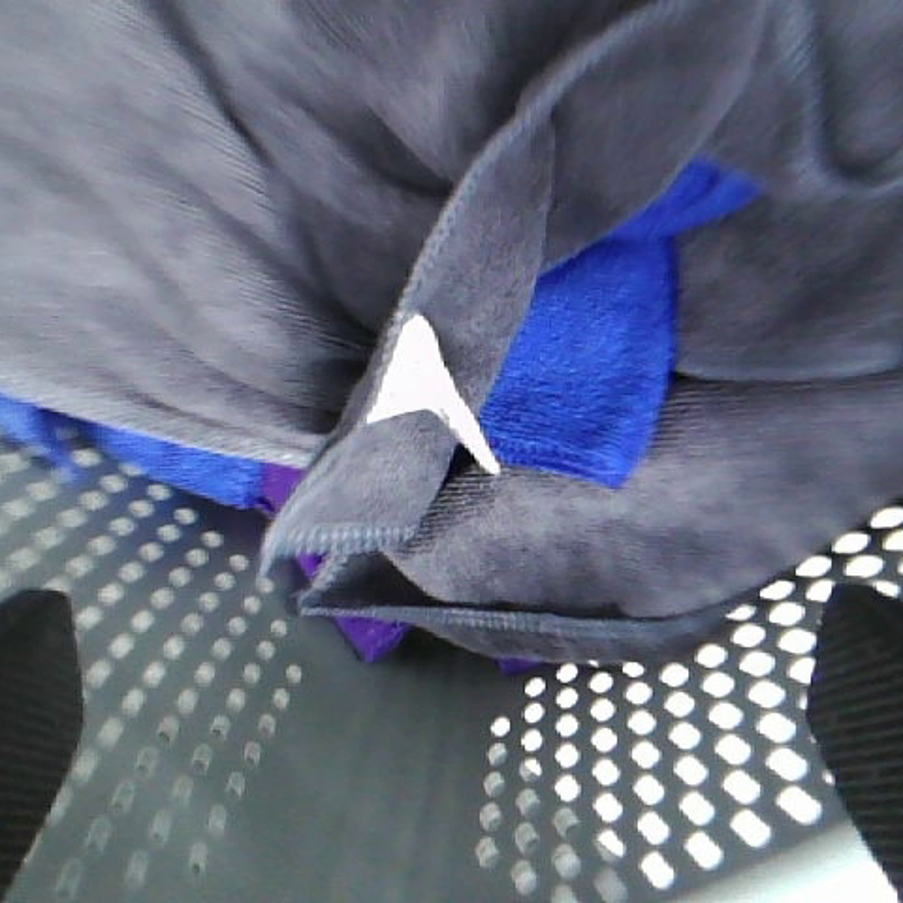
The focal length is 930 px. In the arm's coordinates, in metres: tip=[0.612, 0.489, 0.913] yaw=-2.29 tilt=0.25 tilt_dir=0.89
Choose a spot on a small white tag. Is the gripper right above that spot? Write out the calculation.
Small white tag: at (422, 377)
Spot straight below the gripper: (552, 391)
Gap right in the picture: about -0.022 m
Gap up in the picture: about 0.013 m
Picture right, in the arm's axes = (cos(yaw), sin(yaw)) = (cos(-2.29), sin(-2.29)) = (-0.659, -0.752)
Picture up, in the arm's axes = (-sin(yaw), cos(yaw)) = (0.752, -0.659)
Move = gap right * picture right + gap up * picture up = -0.022 * (-0.659, -0.752) + 0.013 * (0.752, -0.659) = (0.024, 0.008) m
New position = tip + move = (0.612, 0.489) + (0.024, 0.008) = (0.636, 0.497) m
Length of the move = sqrt(0.024^2 + 0.008^2) = 0.025 m
Lined up (within 0.02 m)? 0.025 >= 0.02, so no
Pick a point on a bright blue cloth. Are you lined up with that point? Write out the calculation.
Bright blue cloth: at (591, 360)
Spot straight below the gripper: (552, 391)
Gap right in the picture: about 0.008 m
Gap up in the picture: about 0.008 m
Picture right, in the arm's axes = (cos(yaw), sin(yaw)) = (cos(-2.29), sin(-2.29)) = (-0.659, -0.752)
Picture up, in the arm's axes = (-sin(yaw), cos(yaw)) = (0.752, -0.659)
Move = gap right * picture right + gap up * picture up = 0.008 * (-0.659, -0.752) + 0.008 * (0.752, -0.659) = (0.001, -0.011) m
New position = tip + move = (0.612, 0.489) + (0.001, -0.011) = (0.613, 0.478) m
Length of the move = sqrt(0.001^2 + (-0.011)^2) = 0.011 m
Lined up (within 0.02 m)? 0.011 < 0.02, so yes
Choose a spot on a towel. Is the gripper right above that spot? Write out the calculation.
Towel: at (189, 226)
Spot straight below the gripper: (552, 391)
Gap right in the picture: about -0.089 m
Gap up in the picture: about 0.032 m
Picture right, in the arm's axes = (cos(yaw), sin(yaw)) = (cos(-2.29), sin(-2.29)) = (-0.659, -0.752)
Picture up, in the arm's axes = (-sin(yaw), cos(yaw)) = (0.752, -0.659)
Move = gap right * picture right + gap up * picture up = -0.089 * (-0.659, -0.752) + 0.032 * (0.752, -0.659) = (0.083, 0.046) m
New position = tip + move = (0.612, 0.489) + (0.083, 0.046) = (0.695, 0.535) m
Length of the move = sqrt(0.083^2 + 0.046^2) = 0.095 m
Lined up (within 0.02 m)? 0.095 >= 0.02, so no
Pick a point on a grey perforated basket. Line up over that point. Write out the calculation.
Grey perforated basket: at (638, 755)
Spot straight below the gripper: (552, 391)
Gap right in the picture: about 0.028 m
Gap up in the picture: about -0.078 m
Picture right, in the arm's axes = (cos(yaw), sin(yaw)) = (cos(-2.29), sin(-2.29)) = (-0.659, -0.752)
Picture up, in the arm's axes = (-sin(yaw), cos(yaw)) = (0.752, -0.659)
Move = gap right * picture right + gap up * picture up = 0.028 * (-0.659, -0.752) + (-0.078) * (0.752, -0.659) = (-0.077, 0.030) m
New position = tip + move = (0.612, 0.489) + (-0.077, 0.030) = (0.535, 0.519) m
Length of the move = sqrt((-0.077)^2 + 0.030^2) = 0.083 m
Lined up already (within 0.02 m)? 0.083 >= 0.02, so no
